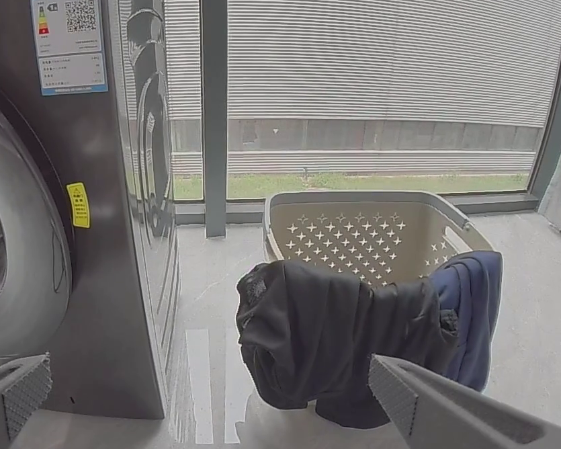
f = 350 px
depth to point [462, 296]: 498 millimeters.
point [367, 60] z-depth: 1084 millimeters.
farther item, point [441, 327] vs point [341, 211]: Point [341, 211].
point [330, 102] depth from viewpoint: 1137 millimeters.
